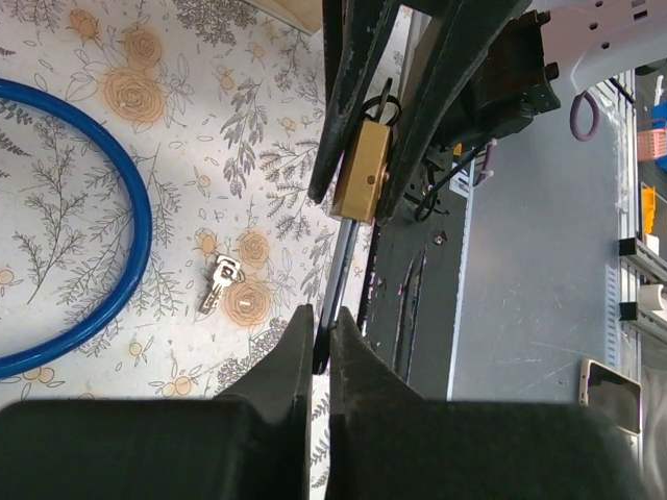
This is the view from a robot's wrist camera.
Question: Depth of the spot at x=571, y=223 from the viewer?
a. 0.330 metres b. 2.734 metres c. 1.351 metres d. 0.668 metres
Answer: d. 0.668 metres

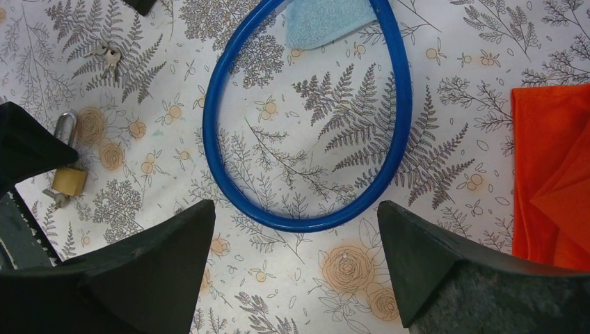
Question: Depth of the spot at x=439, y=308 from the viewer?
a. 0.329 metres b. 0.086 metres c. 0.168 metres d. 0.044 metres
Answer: b. 0.086 metres

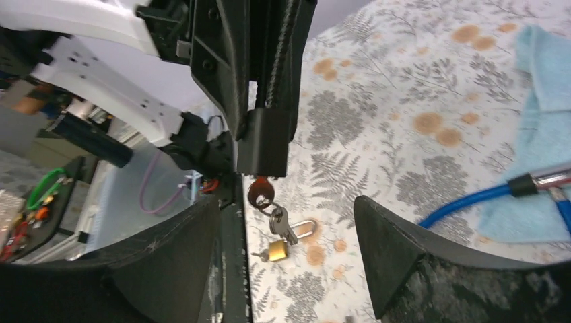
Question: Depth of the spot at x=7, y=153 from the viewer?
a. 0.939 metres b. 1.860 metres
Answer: b. 1.860 metres

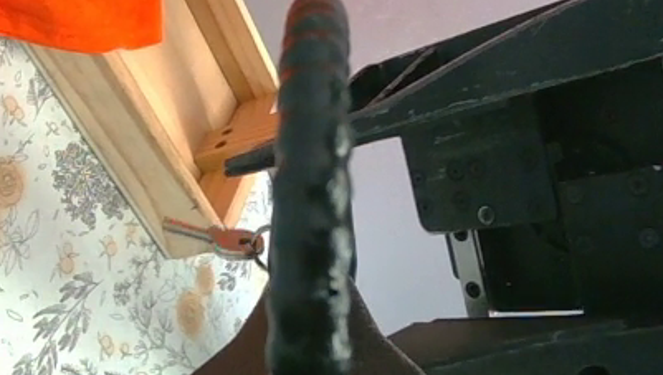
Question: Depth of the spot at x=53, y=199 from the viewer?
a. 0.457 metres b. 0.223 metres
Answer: a. 0.457 metres

